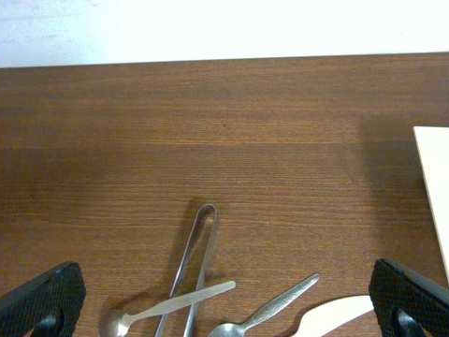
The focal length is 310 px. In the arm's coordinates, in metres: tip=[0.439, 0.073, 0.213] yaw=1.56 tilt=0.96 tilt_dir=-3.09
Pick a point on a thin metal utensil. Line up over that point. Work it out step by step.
Thin metal utensil: at (208, 207)
Spot straight below the gripper: (245, 315)
Offset right in the picture ~ -0.040 m
Offset up in the picture ~ 0.110 m
Picture right, in the arm's axes = (cos(yaw), sin(yaw)) = (cos(1.56), sin(1.56)) = (0.011, 1.000)
Picture up, in the arm's axes = (-sin(yaw), cos(yaw)) = (-1.000, 0.011)
Move = offset right * picture right + offset up * picture up = -0.040 * (0.011, 1.000) + 0.110 * (-1.000, 0.011) = (-0.110, -0.039) m
Goal = tip + move = (0.439, 0.073) + (-0.110, -0.039) = (0.329, 0.034) m
Length of the move = sqrt((-0.110)**2 + (-0.039)**2) = 0.117 m
Lined up already (within 0.02 m)? 0.117 >= 0.02, so no
